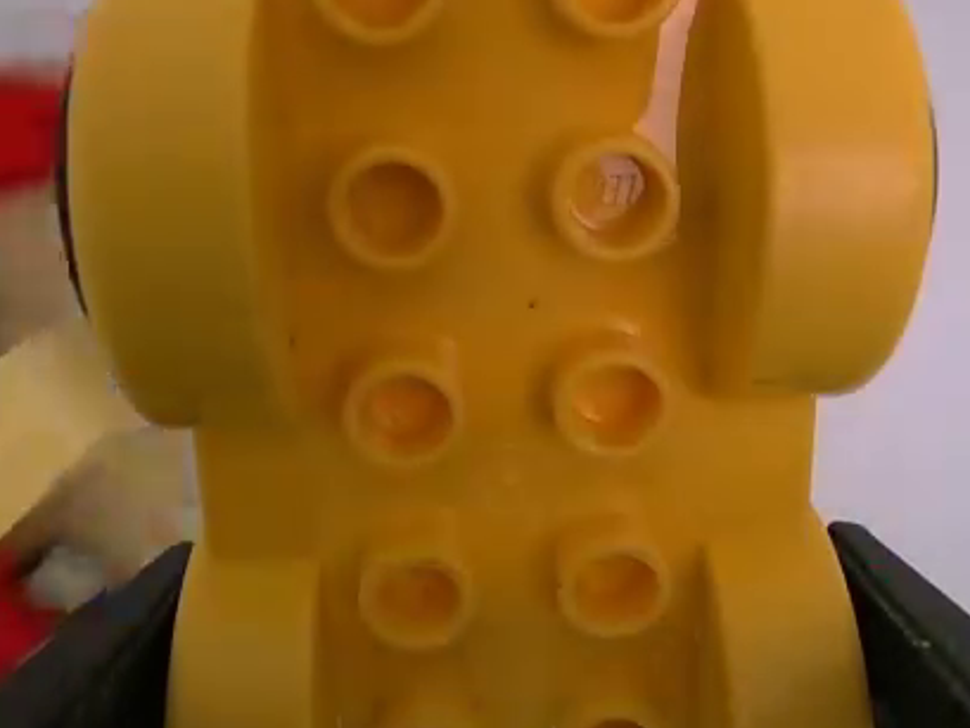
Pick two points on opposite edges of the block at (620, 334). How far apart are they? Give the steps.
Actual size: about 5.9 cm
Edge pixels: (98, 334), (902, 334)
Size in pixels = 902 - 98 = 804 px
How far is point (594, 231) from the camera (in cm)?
7.3
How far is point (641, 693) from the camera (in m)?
0.082
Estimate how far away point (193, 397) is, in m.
0.070
